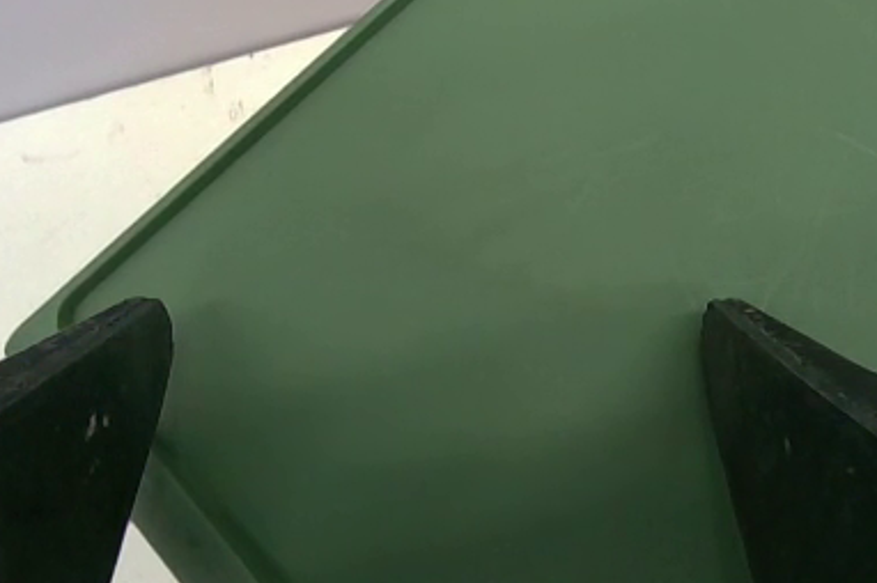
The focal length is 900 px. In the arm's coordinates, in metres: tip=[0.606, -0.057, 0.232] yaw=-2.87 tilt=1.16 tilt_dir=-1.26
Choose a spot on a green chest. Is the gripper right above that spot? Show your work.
Green chest: at (646, 115)
Spot straight below the gripper: (433, 319)
Error right in the picture ≈ 0.037 m
Error up in the picture ≈ 0.034 m
Picture right, in the arm's axes = (cos(yaw), sin(yaw)) = (cos(-2.87), sin(-2.87)) = (-0.963, -0.268)
Picture up, in the arm's axes = (-sin(yaw), cos(yaw)) = (0.268, -0.963)
Move = error right * picture right + error up * picture up = 0.037 * (-0.963, -0.268) + 0.034 * (0.268, -0.963) = (-0.027, -0.043) m
Goal = tip + move = (0.606, -0.057) + (-0.027, -0.043) = (0.579, -0.100) m
Length of the move = sqrt((-0.027)^2 + (-0.043)^2) = 0.051 m
Lined up (within 0.02 m)? 0.051 >= 0.02, so no
